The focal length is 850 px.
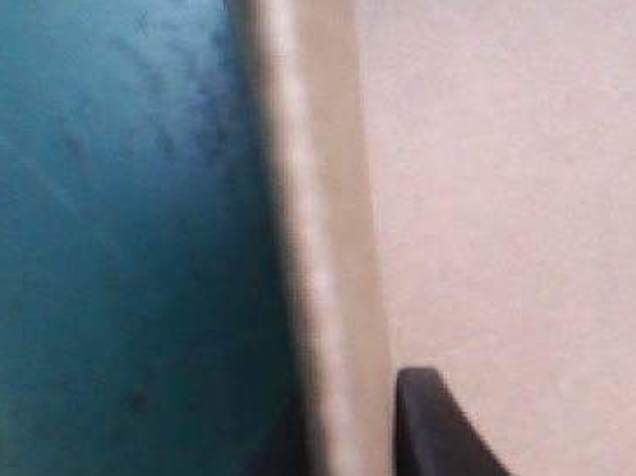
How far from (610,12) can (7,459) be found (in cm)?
14.4

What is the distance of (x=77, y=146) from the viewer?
0.163 m

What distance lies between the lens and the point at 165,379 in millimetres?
167

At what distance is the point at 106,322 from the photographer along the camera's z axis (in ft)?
0.543

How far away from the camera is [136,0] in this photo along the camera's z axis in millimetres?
162

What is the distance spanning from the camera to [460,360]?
169 mm

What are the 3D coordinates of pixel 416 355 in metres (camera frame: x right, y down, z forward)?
(0.019, 0.023, 0.167)

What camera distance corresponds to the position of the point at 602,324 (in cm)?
17.2

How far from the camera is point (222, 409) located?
0.168 m

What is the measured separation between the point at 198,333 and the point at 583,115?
0.087 m

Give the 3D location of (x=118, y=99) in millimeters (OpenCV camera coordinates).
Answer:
(-37, -26, 163)

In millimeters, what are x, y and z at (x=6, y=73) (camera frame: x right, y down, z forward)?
(-57, -30, 161)

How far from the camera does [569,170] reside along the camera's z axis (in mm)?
169

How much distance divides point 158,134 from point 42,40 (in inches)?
1.06

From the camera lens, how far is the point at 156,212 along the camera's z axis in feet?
0.540

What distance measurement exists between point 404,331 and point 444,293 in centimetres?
1.1

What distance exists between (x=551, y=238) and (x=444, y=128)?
3.1 cm

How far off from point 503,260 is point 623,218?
1.04 inches
